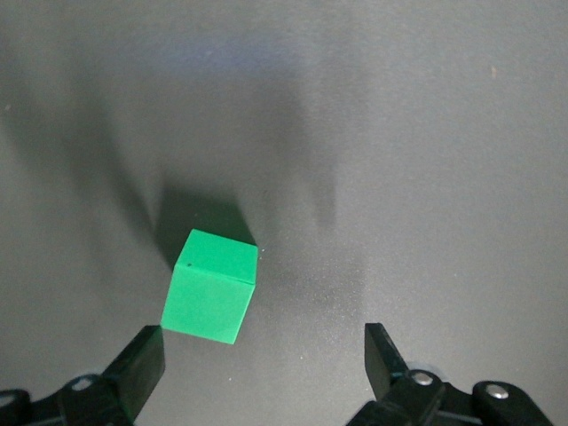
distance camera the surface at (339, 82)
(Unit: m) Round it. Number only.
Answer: 0.15
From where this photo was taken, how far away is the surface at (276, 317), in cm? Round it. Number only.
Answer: 19
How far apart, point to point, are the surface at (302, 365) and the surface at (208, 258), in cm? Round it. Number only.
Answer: 10
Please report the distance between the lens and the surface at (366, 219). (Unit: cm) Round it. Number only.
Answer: 17
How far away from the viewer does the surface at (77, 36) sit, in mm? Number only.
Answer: 134
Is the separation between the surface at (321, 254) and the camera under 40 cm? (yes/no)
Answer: Yes
